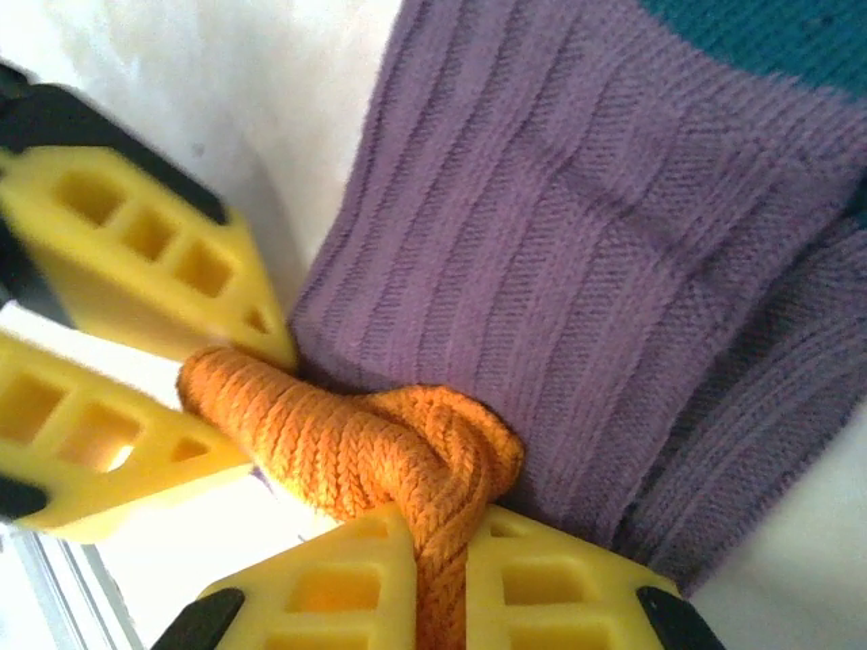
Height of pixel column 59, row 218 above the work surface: 4.8 cm
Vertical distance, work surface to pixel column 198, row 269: 2.4 cm
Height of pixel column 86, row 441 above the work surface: 5.0 cm
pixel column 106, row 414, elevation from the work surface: 4.7 cm
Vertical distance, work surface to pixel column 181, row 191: 2.7 cm
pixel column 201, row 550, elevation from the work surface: 0.0 cm
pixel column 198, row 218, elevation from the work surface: 2.5 cm
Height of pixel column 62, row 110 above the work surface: 4.4 cm
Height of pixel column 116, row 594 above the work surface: 0.0 cm
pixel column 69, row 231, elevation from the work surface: 4.7 cm
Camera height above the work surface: 8.7 cm
